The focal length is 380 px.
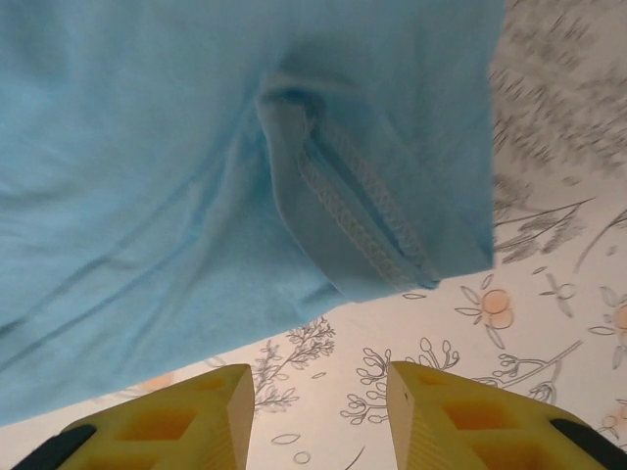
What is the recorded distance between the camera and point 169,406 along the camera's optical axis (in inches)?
2.76

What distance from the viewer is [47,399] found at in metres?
0.150

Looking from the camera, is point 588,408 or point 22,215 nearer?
point 22,215

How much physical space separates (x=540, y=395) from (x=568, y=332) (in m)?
0.029

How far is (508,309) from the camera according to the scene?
152 mm

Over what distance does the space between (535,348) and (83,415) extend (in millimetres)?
185

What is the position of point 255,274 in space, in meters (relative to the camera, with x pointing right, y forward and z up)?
(-0.023, 0.146, -0.015)

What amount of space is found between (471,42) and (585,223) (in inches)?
3.25

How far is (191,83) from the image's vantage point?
135 millimetres

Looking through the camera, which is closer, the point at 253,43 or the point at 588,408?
the point at 253,43

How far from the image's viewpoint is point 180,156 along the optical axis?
0.138m

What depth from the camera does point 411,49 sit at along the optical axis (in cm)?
13.6

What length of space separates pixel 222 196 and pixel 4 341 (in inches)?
4.03

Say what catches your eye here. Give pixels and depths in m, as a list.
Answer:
- doubled-over hem (353, 211): 0.140 m

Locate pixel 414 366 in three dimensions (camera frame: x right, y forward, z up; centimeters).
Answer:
(2.2, 8.6, -3.0)

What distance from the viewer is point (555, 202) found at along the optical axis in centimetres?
14.7

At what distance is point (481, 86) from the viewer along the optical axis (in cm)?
13.9
